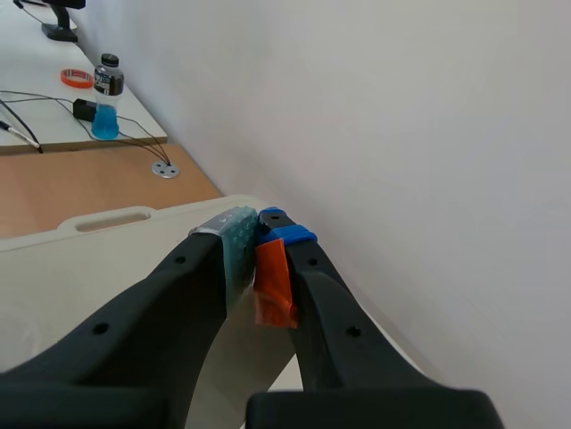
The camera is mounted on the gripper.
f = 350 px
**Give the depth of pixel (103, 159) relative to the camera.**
90.5 centimeters.

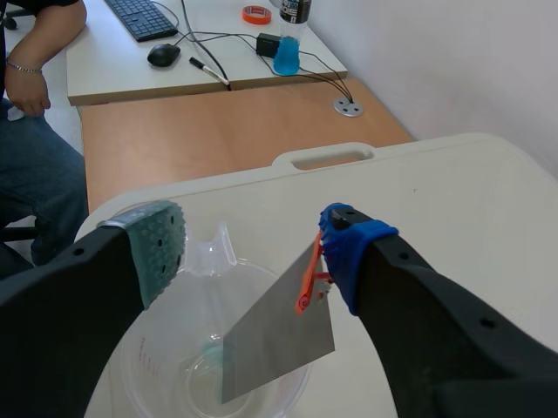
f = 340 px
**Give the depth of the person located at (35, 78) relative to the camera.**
75.6 centimeters.

